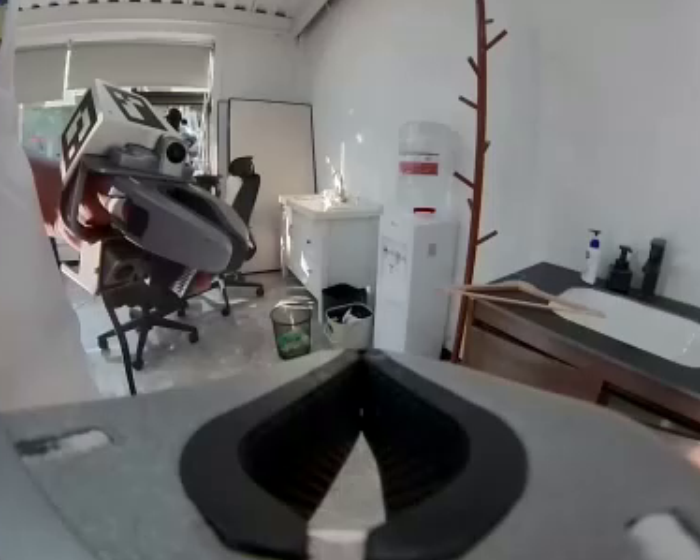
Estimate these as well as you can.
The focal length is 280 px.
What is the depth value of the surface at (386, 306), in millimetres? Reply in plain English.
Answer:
The surface at (386, 306) sits 1510 millimetres from the camera.
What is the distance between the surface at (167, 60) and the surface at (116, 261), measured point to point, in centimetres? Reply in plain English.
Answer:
The surface at (167, 60) and the surface at (116, 261) are 389.2 centimetres apart.
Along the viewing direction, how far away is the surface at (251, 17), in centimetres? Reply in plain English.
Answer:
From where the picture was taken, the surface at (251, 17) is about 240.9 centimetres away.
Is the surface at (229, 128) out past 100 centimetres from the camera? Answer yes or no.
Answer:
yes
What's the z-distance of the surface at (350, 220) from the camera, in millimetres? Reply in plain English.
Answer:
The camera is separated from the surface at (350, 220) by 1842 millimetres.
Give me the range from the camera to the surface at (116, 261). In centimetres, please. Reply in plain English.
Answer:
The surface at (116, 261) has a depth from the camera of 19.3 centimetres.
